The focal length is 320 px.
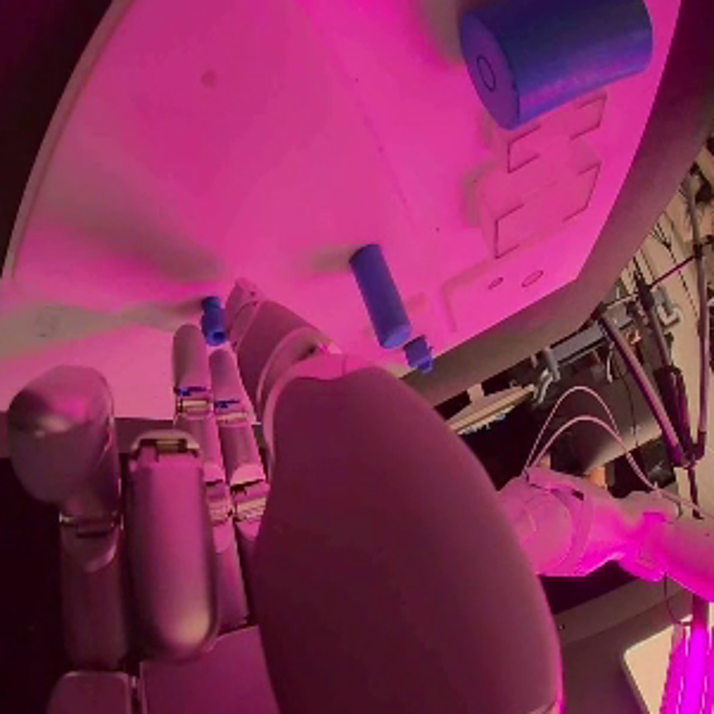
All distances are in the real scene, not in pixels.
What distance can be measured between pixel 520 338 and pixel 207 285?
1.674ft

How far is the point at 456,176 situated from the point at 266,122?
0.096 meters

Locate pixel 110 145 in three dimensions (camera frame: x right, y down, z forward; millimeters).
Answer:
(-70, -56, 72)

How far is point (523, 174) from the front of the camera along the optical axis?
0.467 feet

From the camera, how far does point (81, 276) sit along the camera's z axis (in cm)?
9.7

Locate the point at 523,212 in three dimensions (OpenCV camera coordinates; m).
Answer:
(0.092, -0.066, 0.164)

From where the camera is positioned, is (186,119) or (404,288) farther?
(404,288)

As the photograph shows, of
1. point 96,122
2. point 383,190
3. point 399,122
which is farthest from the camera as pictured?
point 383,190

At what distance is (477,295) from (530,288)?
3.46 inches

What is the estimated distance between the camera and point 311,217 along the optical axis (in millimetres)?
138

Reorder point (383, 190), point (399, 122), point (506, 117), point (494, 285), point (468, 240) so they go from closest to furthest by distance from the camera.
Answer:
point (506, 117) < point (399, 122) < point (383, 190) < point (468, 240) < point (494, 285)

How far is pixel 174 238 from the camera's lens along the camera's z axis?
0.112m

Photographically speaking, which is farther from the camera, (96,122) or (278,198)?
(278,198)

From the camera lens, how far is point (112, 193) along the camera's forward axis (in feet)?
0.273

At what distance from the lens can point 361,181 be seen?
134 mm

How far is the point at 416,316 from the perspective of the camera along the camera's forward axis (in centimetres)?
26.2

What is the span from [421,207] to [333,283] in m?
0.060

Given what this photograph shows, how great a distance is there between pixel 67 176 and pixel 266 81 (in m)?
0.066

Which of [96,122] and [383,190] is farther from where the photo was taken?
[383,190]

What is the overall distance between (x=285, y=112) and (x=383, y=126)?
3.9 centimetres

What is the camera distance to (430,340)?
0.317 m

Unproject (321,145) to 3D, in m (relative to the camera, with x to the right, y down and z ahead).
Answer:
(-0.011, -0.064, 0.112)

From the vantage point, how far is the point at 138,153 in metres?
0.079
